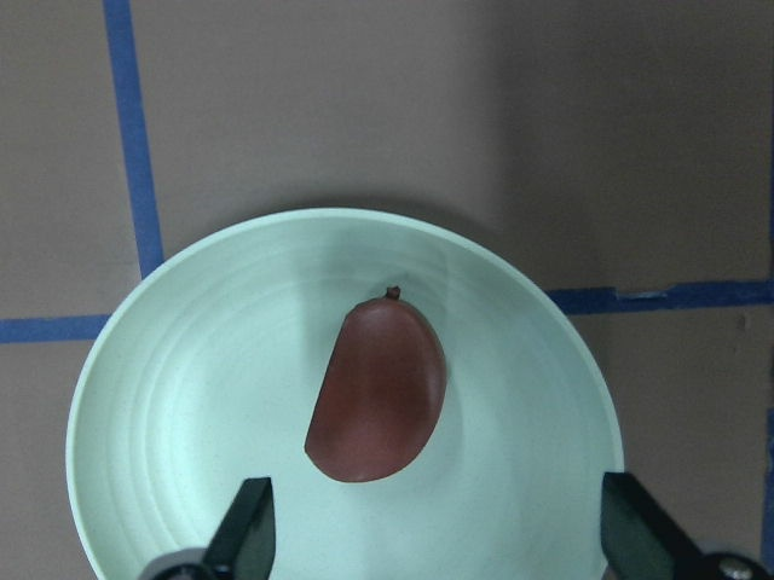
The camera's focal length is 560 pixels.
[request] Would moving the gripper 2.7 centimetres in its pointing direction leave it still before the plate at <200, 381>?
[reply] Yep
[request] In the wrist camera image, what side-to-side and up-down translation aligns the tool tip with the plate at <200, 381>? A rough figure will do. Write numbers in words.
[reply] Left: nine centimetres, up: two centimetres
